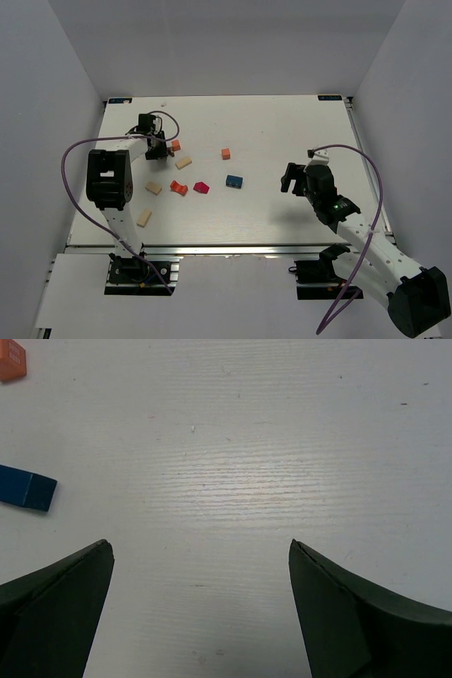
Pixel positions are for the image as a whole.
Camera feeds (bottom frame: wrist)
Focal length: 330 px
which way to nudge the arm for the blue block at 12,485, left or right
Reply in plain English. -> Left!
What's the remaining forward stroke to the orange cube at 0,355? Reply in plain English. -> About 8.3 inches.
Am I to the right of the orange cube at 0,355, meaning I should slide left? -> yes
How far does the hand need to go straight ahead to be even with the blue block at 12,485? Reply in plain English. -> 4.1 inches forward.
